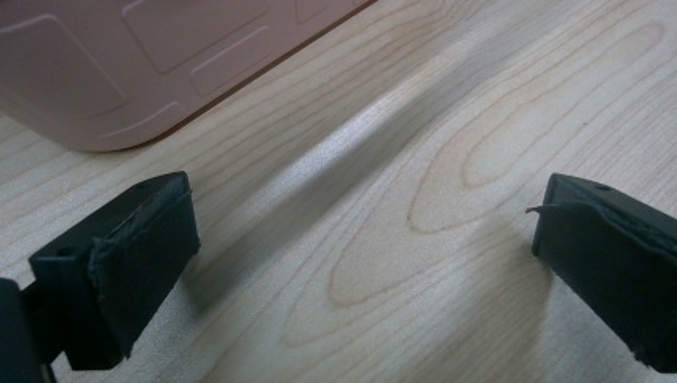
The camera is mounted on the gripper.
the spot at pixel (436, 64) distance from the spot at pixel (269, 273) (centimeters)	9.0
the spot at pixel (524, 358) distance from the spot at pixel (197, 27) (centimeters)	11.7
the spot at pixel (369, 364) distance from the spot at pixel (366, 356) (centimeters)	0.2
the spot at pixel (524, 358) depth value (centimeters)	8.7
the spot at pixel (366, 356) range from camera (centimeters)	8.7
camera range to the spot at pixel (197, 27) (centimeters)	8.6
